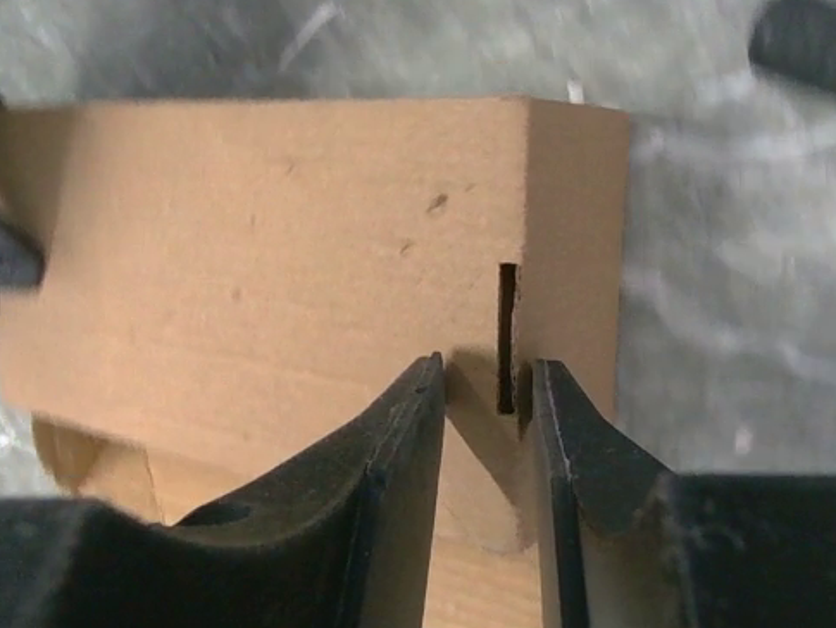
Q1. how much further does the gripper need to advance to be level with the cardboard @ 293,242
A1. Looks like 0.031 m.

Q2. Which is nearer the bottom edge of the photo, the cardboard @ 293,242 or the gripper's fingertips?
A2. The gripper's fingertips are closer to the bottom edge than the cardboard @ 293,242.

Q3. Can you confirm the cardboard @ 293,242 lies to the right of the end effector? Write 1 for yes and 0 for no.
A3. 0

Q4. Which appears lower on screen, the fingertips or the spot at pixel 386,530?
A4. In the picture, the spot at pixel 386,530 appears lower than the fingertips.

